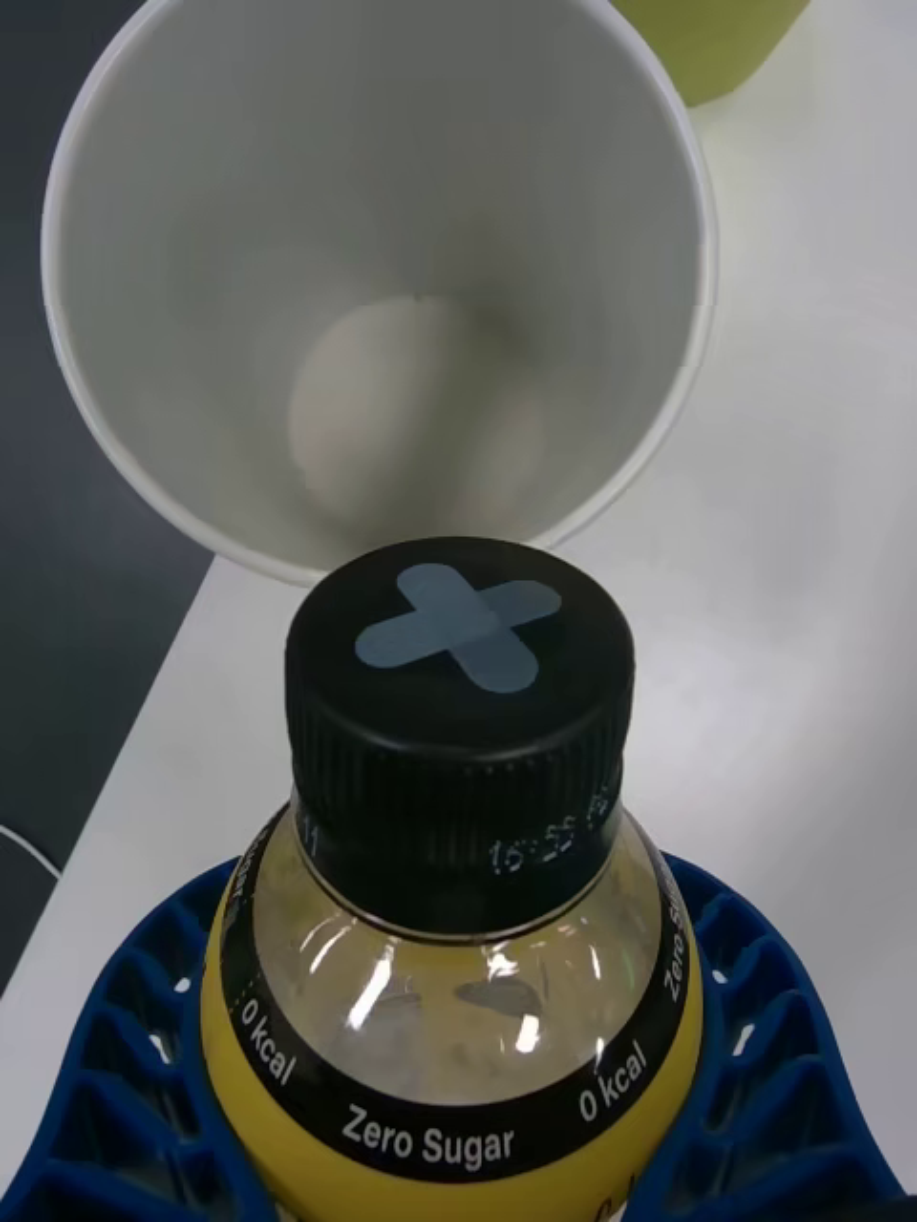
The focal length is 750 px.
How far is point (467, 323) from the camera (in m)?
0.450
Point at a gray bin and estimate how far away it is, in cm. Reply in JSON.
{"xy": [381, 289], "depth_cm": 44.1}
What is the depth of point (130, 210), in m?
0.255
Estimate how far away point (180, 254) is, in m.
0.293
